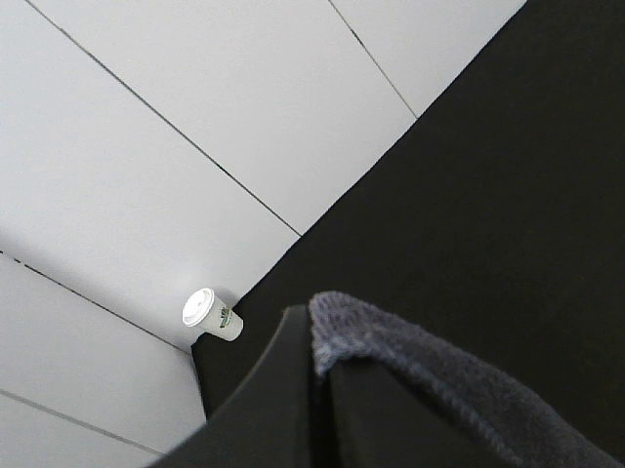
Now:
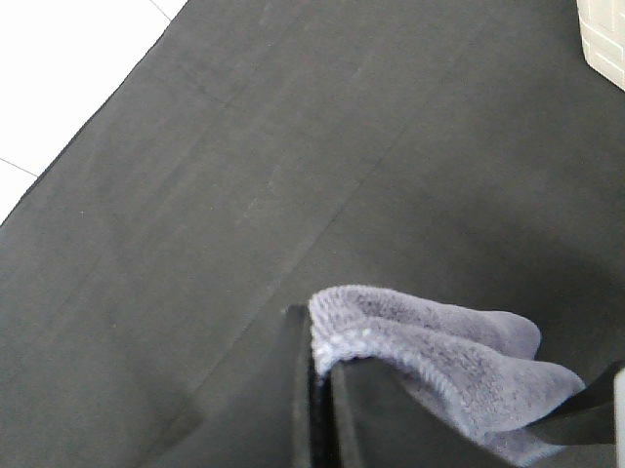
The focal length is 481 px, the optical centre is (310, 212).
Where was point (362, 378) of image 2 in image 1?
on the gripper
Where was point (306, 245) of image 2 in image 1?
[571, 296]
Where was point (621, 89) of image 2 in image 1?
out of view
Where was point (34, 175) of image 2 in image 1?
[301, 232]
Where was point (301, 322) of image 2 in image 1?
on the gripper
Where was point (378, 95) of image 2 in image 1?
out of view
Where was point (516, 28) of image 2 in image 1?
out of view
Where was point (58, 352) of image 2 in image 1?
hidden
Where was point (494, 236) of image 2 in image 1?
out of view
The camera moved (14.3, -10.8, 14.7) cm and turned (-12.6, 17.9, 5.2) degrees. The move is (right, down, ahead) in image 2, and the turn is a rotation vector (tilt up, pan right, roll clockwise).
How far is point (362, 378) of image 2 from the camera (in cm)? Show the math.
Match in image 1: it moves with the camera, so can't triangulate
Estimated depth ~ 8.3 cm
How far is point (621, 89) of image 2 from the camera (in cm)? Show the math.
Match in image 1: out of view, so can't triangulate
Estimated depth ~ 49.9 cm
